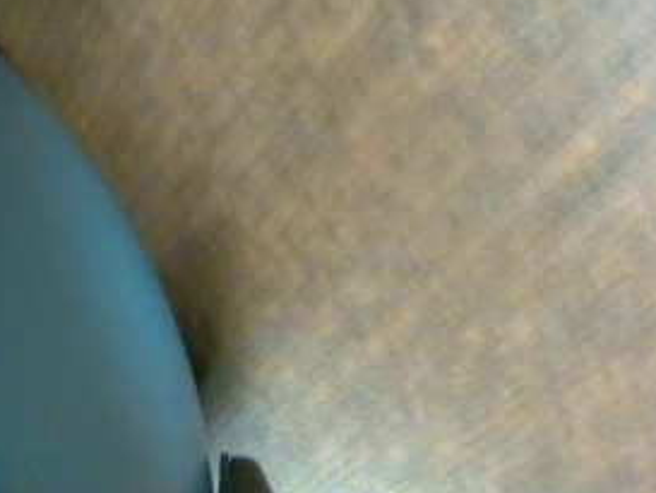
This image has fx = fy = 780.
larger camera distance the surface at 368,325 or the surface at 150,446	surface at 368,325
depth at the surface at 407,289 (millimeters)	105
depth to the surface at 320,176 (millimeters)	99
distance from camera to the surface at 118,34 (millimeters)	94
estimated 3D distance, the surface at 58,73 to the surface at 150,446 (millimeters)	53
